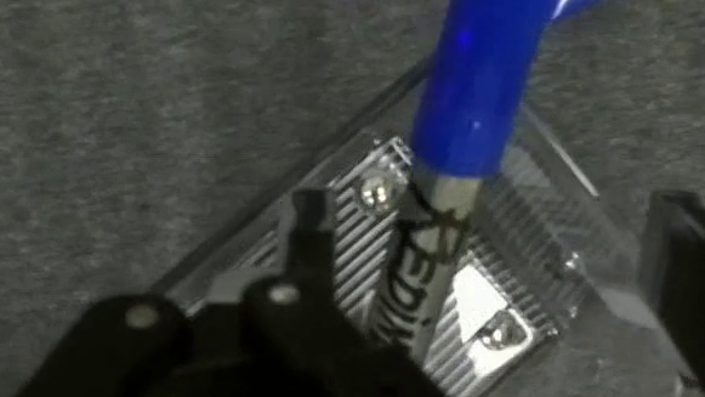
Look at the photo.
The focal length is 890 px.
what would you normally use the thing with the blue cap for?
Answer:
writing or marking things
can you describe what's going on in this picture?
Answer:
a marker with a blue cap and a light grey barrel with dark lettering is over a clear plastic container with a shiny ribbed surface. the container sits on a dark grey, textured surface. black gripper parts show blurry along the bottom and right edge.
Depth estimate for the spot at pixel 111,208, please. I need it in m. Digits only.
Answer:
0.237
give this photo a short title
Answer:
marker over a clear ribbed container
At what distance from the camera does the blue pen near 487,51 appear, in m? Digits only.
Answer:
0.145
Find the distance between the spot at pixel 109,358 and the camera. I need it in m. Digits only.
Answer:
0.107
